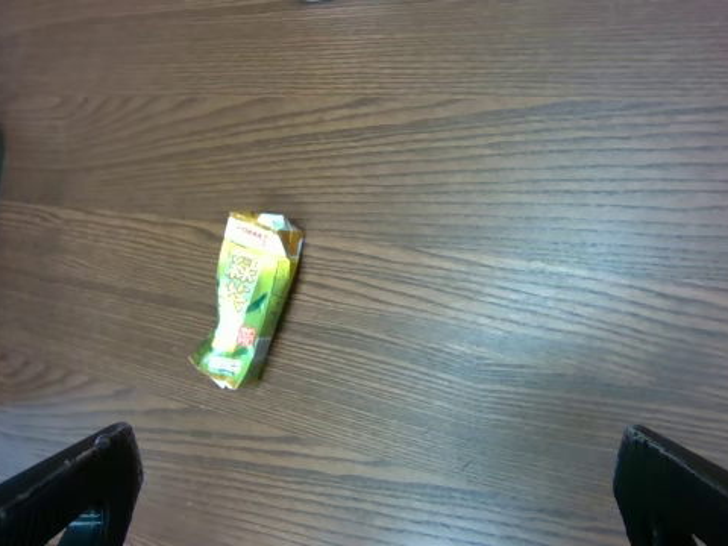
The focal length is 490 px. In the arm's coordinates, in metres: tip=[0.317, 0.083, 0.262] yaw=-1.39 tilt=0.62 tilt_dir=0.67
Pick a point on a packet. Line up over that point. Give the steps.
Packet: pixel (263, 237)
Where the gripper would land: (496, 360)
Error right in the picture ≈ -0.173 m
Error up in the picture ≈ 0.092 m
Picture right, in the arm's axes = (cos(yaw), sin(yaw)) = (cos(-1.39), sin(-1.39)) = (0.180, -0.984)
Picture up, in the arm's axes = (-sin(yaw), cos(yaw)) = (0.984, 0.180)
Move = error right × picture right + error up × picture up = -0.173 × (0.180, -0.984) + 0.092 × (0.984, 0.180) = (0.059, 0.187) m
Target = tip + move = (0.317, 0.083) + (0.059, 0.187) = (0.376, 0.270) m
Distance to move = √(0.059² + 0.187²) = 0.196 m
Lined up before the move (within 0.02 m)? 0.196 ≥ 0.02, so no
